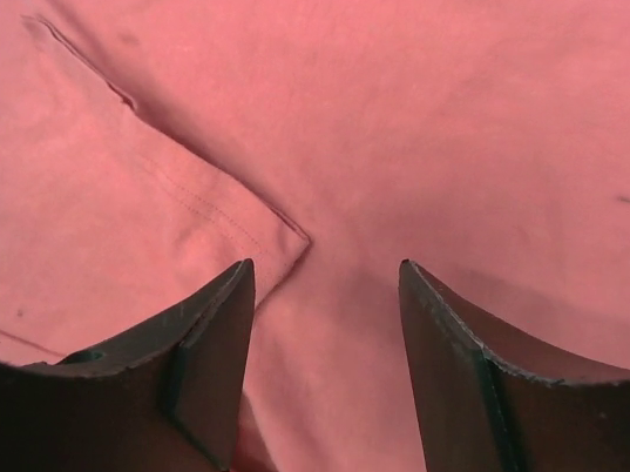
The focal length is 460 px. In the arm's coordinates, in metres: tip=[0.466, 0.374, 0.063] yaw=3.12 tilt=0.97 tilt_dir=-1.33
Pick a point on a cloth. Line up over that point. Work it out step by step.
Cloth: pixel (329, 107)
Spot straight below the gripper: (365, 265)
Offset right in the image ≈ -0.014 m
Offset up in the image ≈ 0.066 m
Image right, in the arm's axes = (cos(yaw), sin(yaw)) = (cos(3.12), sin(3.12)) = (-1.000, 0.022)
Image up, in the arm's axes = (-sin(yaw), cos(yaw)) = (-0.022, -1.000)
Move = offset right × image right + offset up × image up = -0.014 × (-1.000, 0.022) + 0.066 × (-0.022, -1.000) = (0.013, -0.066) m
New position = tip + move = (0.466, 0.374) + (0.013, -0.066) = (0.479, 0.308) m
Length of the move = √(0.013² + (-0.066)²) = 0.067 m
Lined up to begin with (within 0.02 m)? 0.067 ≥ 0.02, so no
